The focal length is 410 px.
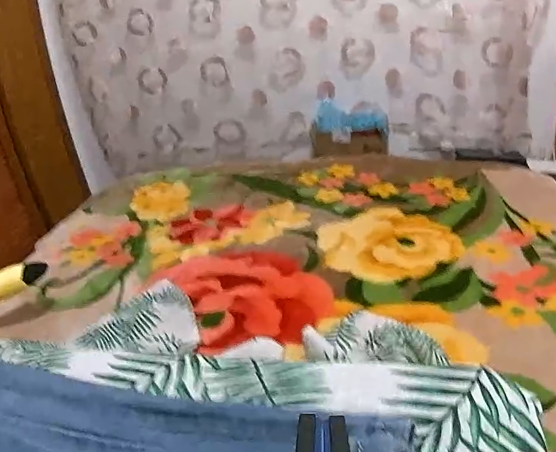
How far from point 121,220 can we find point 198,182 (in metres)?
0.256

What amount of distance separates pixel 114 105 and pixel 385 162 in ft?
4.722

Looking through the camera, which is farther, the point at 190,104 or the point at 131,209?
the point at 190,104

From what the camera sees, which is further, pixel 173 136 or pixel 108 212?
pixel 173 136

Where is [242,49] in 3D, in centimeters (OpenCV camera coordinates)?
(-16.7, -81.0, 178.8)

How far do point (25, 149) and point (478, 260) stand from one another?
1239 mm

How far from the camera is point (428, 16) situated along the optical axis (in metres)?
1.586

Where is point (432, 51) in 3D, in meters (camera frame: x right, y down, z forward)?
(0.633, -0.799, 1.654)

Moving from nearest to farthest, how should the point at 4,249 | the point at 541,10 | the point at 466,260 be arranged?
the point at 466,260
the point at 4,249
the point at 541,10

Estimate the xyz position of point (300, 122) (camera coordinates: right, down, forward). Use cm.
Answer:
(9.6, -48.5, 191.2)

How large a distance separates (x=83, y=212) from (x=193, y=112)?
95.9 cm

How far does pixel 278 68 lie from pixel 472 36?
0.851 m

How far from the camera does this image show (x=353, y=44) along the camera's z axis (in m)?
1.717

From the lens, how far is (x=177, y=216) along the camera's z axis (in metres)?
1.013

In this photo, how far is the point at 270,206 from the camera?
0.993 meters

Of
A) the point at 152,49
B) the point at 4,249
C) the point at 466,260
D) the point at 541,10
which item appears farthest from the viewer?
the point at 152,49

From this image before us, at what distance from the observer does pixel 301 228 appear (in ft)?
2.889

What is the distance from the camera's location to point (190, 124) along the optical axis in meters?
1.981

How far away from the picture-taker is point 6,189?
1034mm

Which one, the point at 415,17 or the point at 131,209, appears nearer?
the point at 131,209

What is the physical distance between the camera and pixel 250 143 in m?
1.994

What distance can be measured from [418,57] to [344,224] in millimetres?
1198

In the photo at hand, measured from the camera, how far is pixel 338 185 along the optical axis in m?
1.079
